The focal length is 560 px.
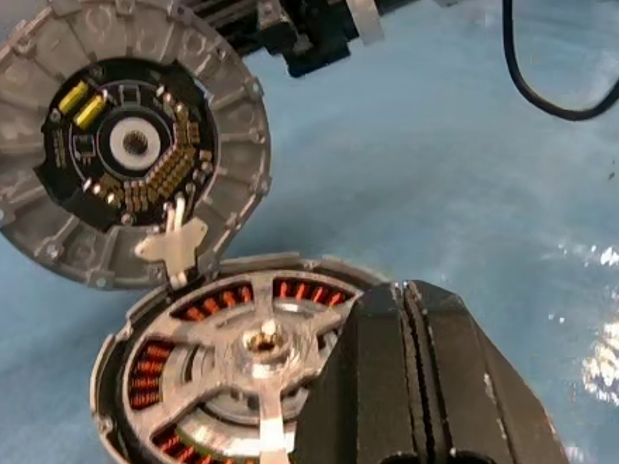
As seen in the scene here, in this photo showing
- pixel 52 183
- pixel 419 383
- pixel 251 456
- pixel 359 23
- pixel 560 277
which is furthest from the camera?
pixel 560 277

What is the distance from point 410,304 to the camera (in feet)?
0.28

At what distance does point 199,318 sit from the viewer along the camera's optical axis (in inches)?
6.83

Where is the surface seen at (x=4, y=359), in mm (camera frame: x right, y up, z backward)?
(-119, -50, -223)

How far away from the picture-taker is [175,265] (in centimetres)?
18.3

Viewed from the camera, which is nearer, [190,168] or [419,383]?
[419,383]

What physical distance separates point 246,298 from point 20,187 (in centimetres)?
7.5

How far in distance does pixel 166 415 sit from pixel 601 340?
17.7 cm

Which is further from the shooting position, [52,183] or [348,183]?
[348,183]

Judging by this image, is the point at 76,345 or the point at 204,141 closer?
the point at 204,141

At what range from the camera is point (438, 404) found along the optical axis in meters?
0.07

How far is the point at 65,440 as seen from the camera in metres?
0.19

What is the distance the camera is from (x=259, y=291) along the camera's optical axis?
0.590ft

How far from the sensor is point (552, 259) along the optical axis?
0.27m

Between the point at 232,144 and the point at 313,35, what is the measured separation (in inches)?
2.50

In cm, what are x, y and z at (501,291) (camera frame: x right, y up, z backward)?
(8.8, -2.8, -24.7)

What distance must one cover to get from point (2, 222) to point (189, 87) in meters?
0.07

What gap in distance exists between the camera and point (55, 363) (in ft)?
0.72

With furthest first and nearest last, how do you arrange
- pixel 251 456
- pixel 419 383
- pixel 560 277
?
pixel 560 277, pixel 251 456, pixel 419 383

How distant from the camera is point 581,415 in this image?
0.640ft

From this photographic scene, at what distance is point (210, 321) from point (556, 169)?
0.26 metres

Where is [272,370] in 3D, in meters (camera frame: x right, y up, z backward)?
(-0.010, -0.038, -0.153)

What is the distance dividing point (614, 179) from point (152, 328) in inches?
11.47
